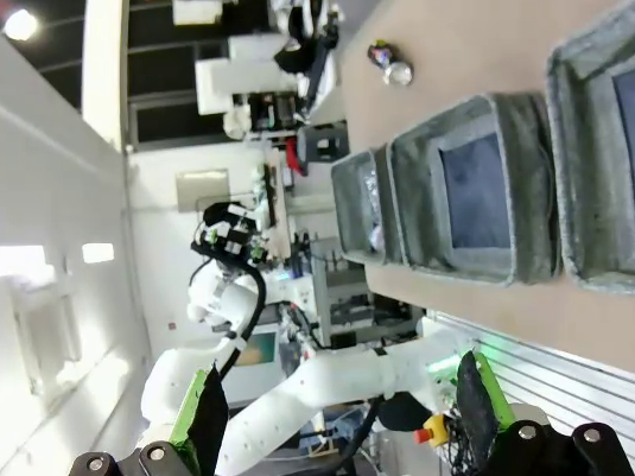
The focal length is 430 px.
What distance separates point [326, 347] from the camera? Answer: 7.7 feet
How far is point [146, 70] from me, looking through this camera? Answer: 16.0 feet
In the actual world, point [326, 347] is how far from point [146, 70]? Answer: 14.1 feet
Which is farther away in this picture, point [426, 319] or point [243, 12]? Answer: point [243, 12]
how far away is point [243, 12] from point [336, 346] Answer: 15.0 feet
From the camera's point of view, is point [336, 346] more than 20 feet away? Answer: nope
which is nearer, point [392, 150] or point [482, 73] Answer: point [482, 73]
